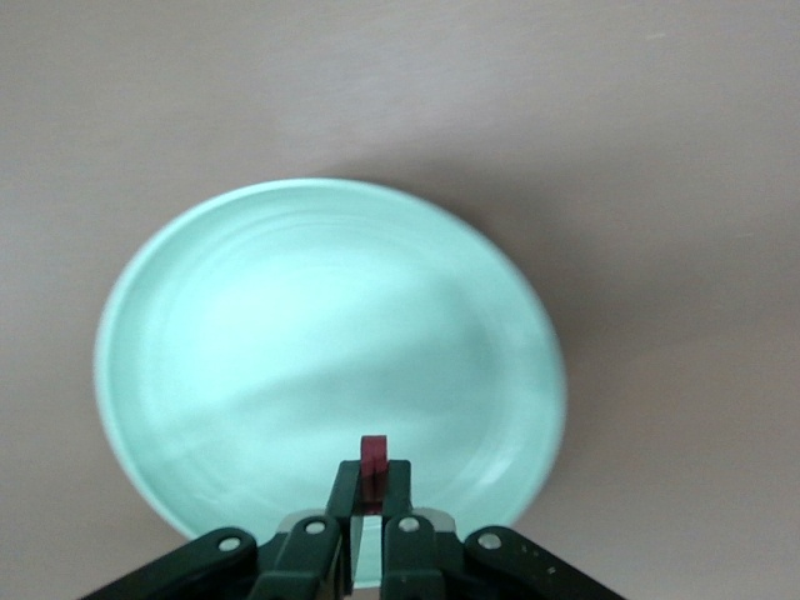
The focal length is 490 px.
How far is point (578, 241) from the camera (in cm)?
20.8
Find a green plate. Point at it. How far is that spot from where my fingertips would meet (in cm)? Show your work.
Where the fingertips would meet: at (373, 488), depth: about 16.4 cm
Green plate: at (301, 318), depth: about 21.6 cm
Forward = object depth - fingertip depth = 21.6 - 16.4 = 5.2 cm
Right of the fingertips: about -3.5 cm
Down from the fingertips: about -5.7 cm
Distance = sqrt(forward^2 + right^2 + down^2) = sqrt(5.2^2 + (-3.5)^2 + (-5.7)^2) = 8.5 cm
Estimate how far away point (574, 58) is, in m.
0.186
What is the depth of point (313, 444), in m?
0.236
